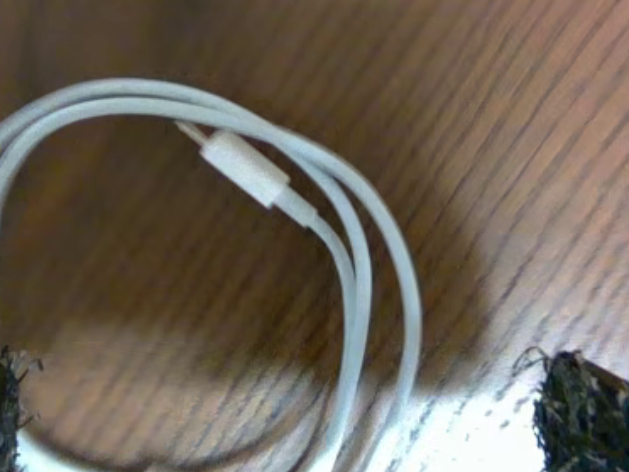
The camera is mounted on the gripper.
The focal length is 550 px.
Q: How far off is the surface at (572, 276) from whoever took this picture? I need it in mm. Tell me briefly.
A: It's roughly 116 mm from the lens.
Q: How far off is the surface at (131, 87) from whoever took this picture? I need it in mm. Tell me briefly.
A: It's roughly 106 mm from the lens.
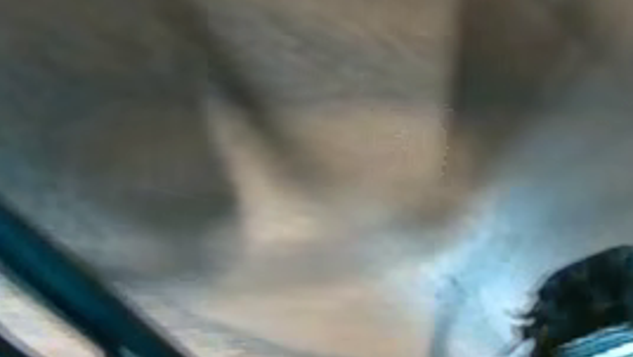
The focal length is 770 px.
Q: How far off is the surface at (565, 232) from whoever took this picture? I need it in mm. Tell me briefly.
A: It's roughly 158 mm from the lens.
Q: How far off is the surface at (38, 154) from whoever took this picture? I need it in mm. Tell me briefly.
A: It's roughly 86 mm from the lens.
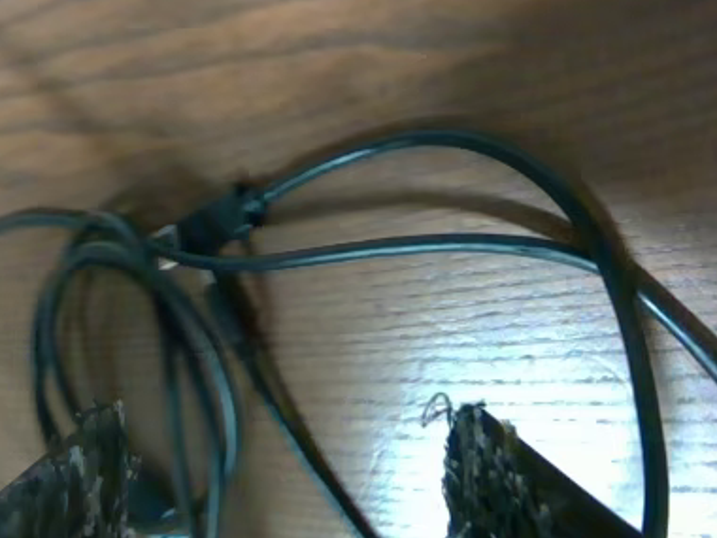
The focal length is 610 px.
Q: How far off is the surface at (27, 285) from whoever took this picture? I need it in mm. Tell me briefly.
A: It's roughly 231 mm from the lens.
Q: How far off is the surface at (485, 325) from whoever took this picture? I need it in mm. Tell me briefly.
A: It's roughly 165 mm from the lens.
